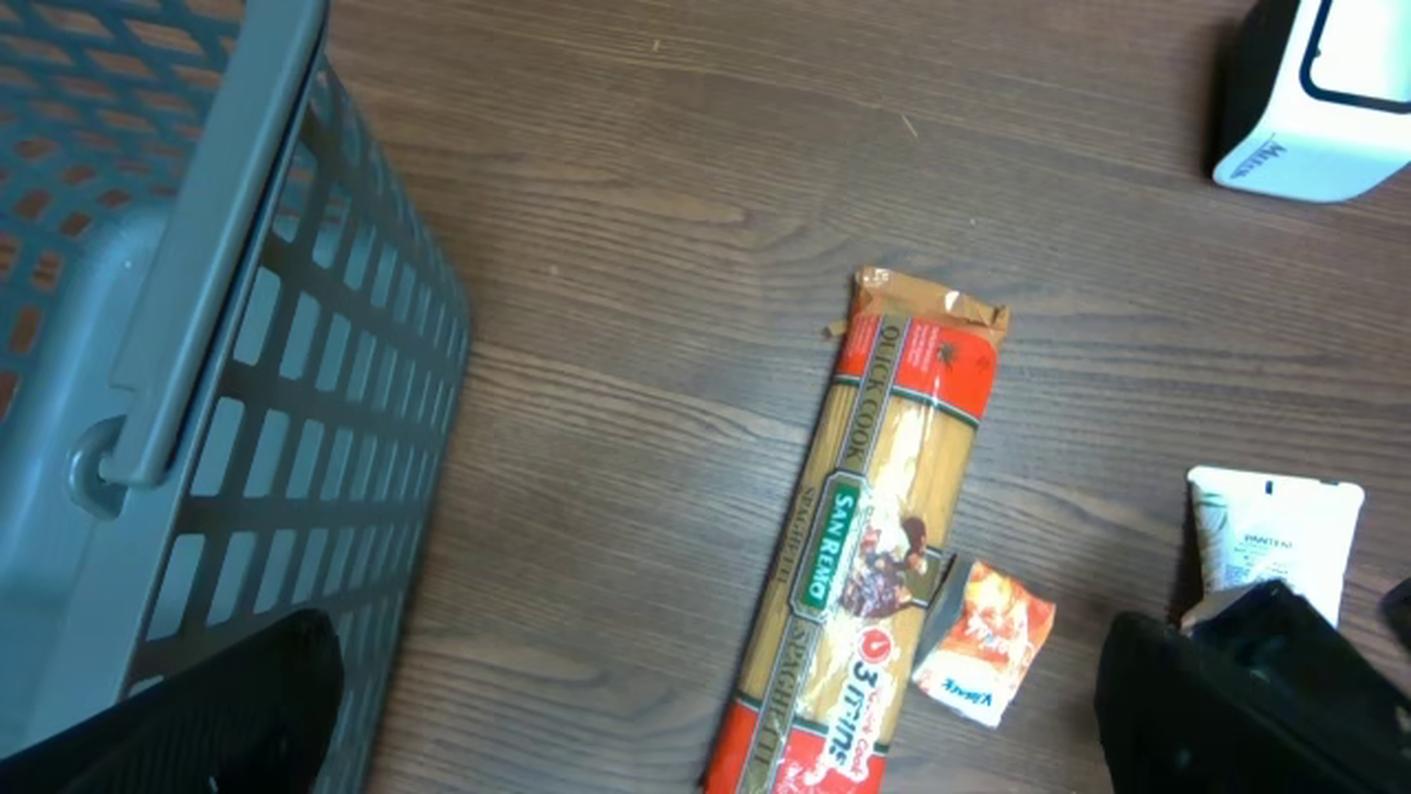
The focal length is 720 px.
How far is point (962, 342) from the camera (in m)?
0.394
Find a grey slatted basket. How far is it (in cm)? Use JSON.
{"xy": [237, 312], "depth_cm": 16.3}
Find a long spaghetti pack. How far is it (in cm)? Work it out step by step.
Position in the image: (860, 563)
Opposite edges: (786, 527), (942, 575)
Apparent span = √((942 - 786)² + (575 - 527)²) = 163 px
True span ≈ 8.6 cm
Depth = focal length · true span / apparent span = 720 · 8.6 / 163 = 38.0 cm
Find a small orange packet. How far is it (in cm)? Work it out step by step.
Position in the image: (986, 629)
Opposite edges: (943, 704), (1011, 578)
Apparent span = √((1011 - 943)² + (704 - 578)²) = 143 px
True span ≈ 7.5 cm
Depth = focal length · true span / apparent span = 720 · 7.5 / 143 = 37.8 cm
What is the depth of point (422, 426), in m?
0.353
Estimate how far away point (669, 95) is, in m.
0.455
